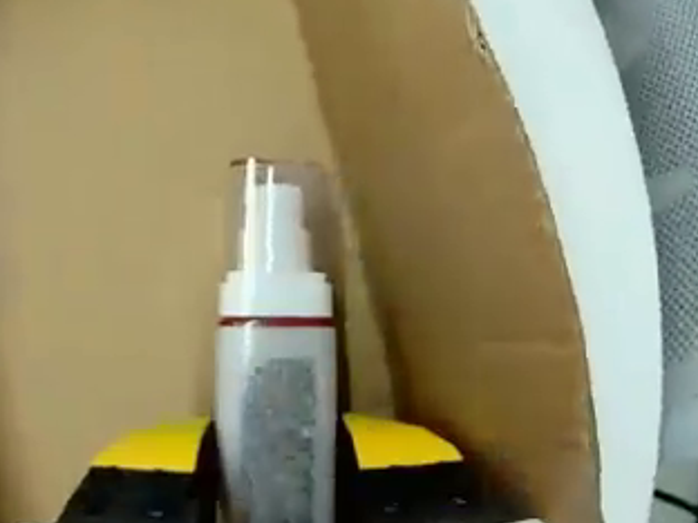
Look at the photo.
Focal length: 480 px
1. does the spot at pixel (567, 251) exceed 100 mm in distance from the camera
Yep.
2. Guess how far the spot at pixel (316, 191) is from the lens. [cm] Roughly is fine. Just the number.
14
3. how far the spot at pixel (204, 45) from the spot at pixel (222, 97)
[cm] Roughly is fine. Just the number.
2
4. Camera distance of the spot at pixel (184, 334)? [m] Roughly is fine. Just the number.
0.13
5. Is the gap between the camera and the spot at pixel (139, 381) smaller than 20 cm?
Yep.
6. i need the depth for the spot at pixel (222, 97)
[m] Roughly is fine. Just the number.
0.14
